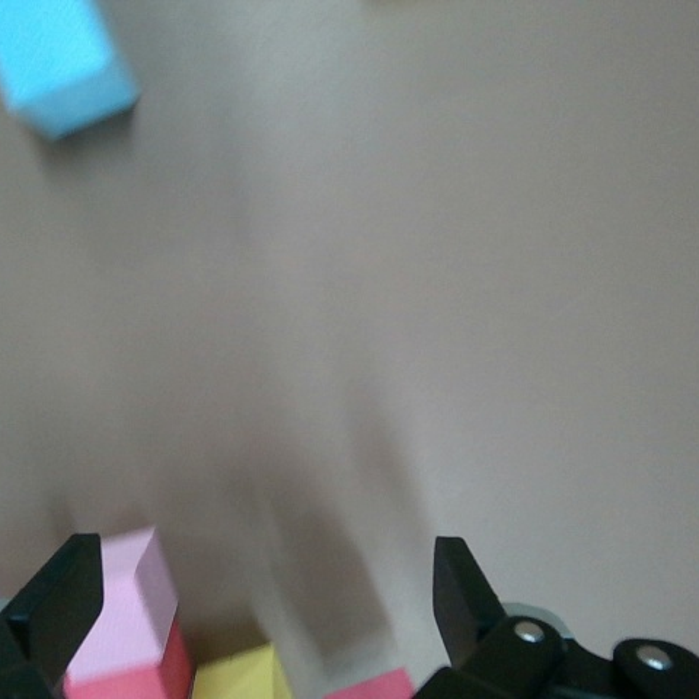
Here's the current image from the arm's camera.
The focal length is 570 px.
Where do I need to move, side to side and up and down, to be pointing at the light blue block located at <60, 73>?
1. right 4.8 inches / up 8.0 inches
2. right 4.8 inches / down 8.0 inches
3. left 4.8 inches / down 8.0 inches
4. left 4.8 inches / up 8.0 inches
4

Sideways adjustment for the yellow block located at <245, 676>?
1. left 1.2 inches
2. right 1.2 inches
1

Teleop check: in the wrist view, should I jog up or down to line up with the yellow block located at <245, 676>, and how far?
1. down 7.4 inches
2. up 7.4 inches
1

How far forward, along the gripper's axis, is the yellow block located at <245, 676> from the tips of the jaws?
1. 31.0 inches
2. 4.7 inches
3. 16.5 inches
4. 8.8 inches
4

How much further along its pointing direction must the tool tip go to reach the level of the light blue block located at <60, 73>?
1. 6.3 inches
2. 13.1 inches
1

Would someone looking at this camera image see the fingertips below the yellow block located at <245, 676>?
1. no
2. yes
1

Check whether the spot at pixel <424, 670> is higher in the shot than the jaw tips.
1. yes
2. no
2

